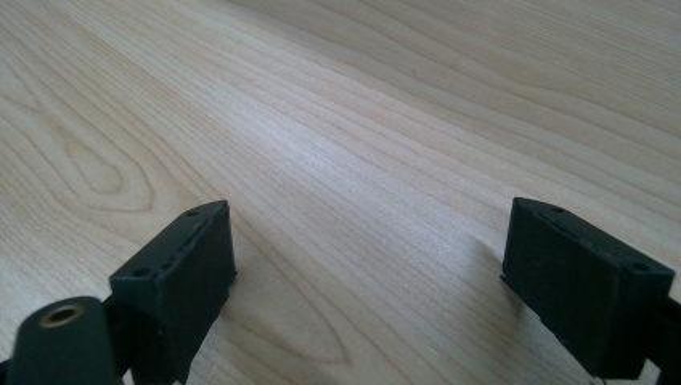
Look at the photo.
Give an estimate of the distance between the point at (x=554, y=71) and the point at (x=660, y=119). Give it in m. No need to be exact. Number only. 0.04
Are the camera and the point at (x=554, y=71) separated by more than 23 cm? no
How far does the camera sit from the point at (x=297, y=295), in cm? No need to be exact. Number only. 10
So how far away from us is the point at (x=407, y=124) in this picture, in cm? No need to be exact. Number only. 13
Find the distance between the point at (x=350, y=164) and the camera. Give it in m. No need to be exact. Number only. 0.12
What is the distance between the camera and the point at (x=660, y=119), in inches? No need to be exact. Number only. 5
